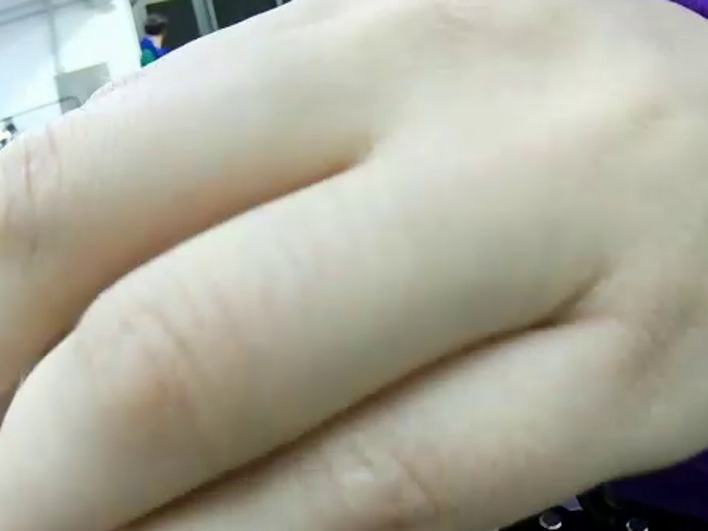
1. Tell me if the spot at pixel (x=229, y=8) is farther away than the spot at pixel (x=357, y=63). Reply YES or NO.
YES
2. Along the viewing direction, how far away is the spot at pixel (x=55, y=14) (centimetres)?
513.3 cm
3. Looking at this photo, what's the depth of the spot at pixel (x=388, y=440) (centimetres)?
5.9 cm
